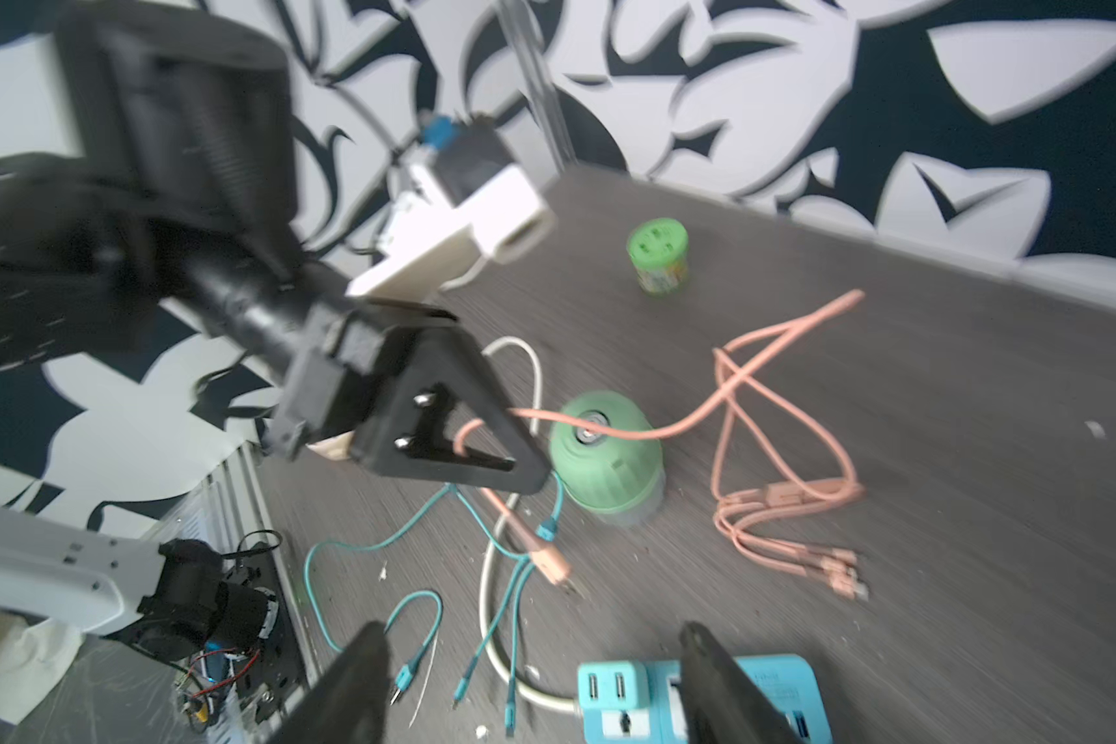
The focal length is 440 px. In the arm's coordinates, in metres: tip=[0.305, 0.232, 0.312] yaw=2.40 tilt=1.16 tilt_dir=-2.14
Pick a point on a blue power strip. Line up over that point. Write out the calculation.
Blue power strip: at (651, 730)
Going straight down, the gripper lands at: (704, 729)
Gap right in the image ≈ -0.032 m
Gap up in the image ≈ -0.002 m
Image right, in the arm's axes = (cos(yaw), sin(yaw)) = (cos(2.40), sin(2.40)) = (-0.737, 0.675)
Image up, in the arm's axes = (-sin(yaw), cos(yaw)) = (-0.675, -0.737)
Move = gap right · image right + gap up · image up = -0.032 · (-0.737, 0.675) + (-0.002) · (-0.675, -0.737) = (0.025, -0.020) m
New position = tip + move = (0.305, 0.232) + (0.025, -0.020) = (0.330, 0.212) m
Length of the move = √(0.025² + (-0.020)²) = 0.032 m
Lined up before the move (within 0.02 m)? 0.032 ≥ 0.02, so no
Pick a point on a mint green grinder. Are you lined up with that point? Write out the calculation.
Mint green grinder: at (608, 470)
Going straight down, the gripper lands at: (704, 729)
Gap right in the image ≈ -0.030 m
Gap up in the image ≈ 0.142 m
Image right, in the arm's axes = (cos(yaw), sin(yaw)) = (cos(2.40), sin(2.40)) = (-0.737, 0.675)
Image up, in the arm's axes = (-sin(yaw), cos(yaw)) = (-0.675, -0.737)
Move = gap right · image right + gap up · image up = -0.030 · (-0.737, 0.675) + 0.142 · (-0.675, -0.737) = (-0.074, -0.125) m
New position = tip + move = (0.305, 0.232) + (-0.074, -0.125) = (0.231, 0.107) m
Length of the move = √((-0.074)² + (-0.125)²) = 0.145 m
Lined up (within 0.02 m)? 0.145 ≥ 0.02, so no
